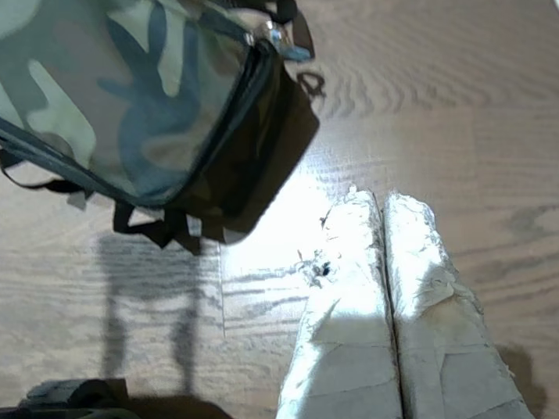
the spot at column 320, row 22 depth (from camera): 0.66 metres
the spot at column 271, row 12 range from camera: 0.65 metres
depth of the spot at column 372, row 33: 0.64 metres
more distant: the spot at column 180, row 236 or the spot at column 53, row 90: The spot at column 180, row 236
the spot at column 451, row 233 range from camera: 0.59 metres
